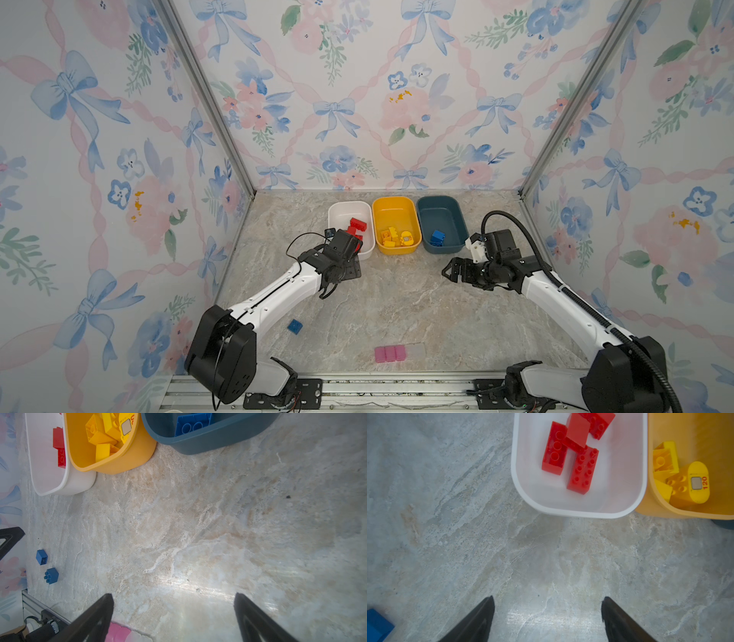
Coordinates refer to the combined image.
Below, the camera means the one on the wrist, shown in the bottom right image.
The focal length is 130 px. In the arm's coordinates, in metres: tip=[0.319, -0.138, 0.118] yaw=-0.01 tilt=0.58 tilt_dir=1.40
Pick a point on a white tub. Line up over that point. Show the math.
White tub: at (575, 514)
Spot straight below the gripper: (539, 573)
Offset right in the picture: about 0.037 m
Offset up in the picture: about 0.072 m
Picture right, in the arm's axes = (cos(yaw), sin(yaw)) = (cos(-0.01), sin(-0.01)) = (1.000, -0.010)
Picture up, in the arm's axes = (-sin(yaw), cos(yaw)) = (0.010, 1.000)
Move = offset right * picture right + offset up * picture up = 0.037 * (1.000, -0.010) + 0.072 * (0.010, 1.000) = (0.038, 0.072) m
Goal = tip + move = (0.319, -0.138) + (0.038, 0.072) = (0.357, -0.066) m
Length of the move = sqrt(0.038^2 + 0.072^2) = 0.081 m
Lined up already (within 0.02 m)? 0.081 >= 0.02, so no
